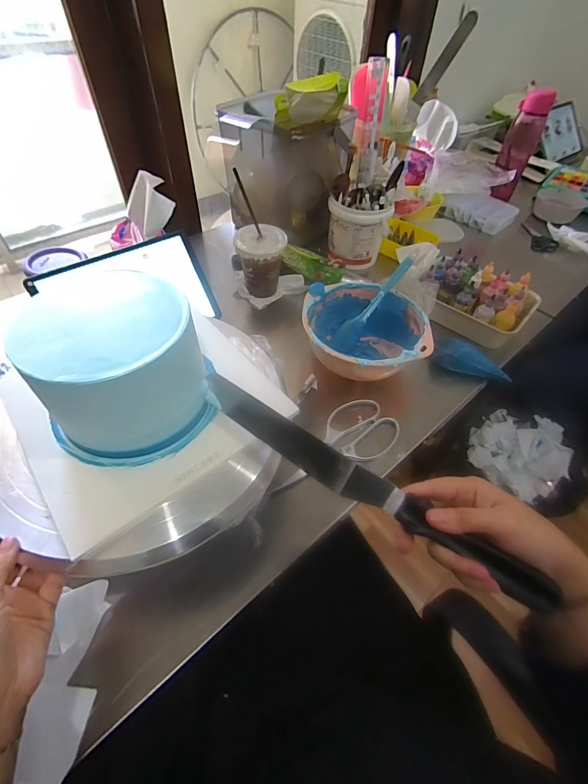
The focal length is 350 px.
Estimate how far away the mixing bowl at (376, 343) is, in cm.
54.9
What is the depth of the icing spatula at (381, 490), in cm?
27.9
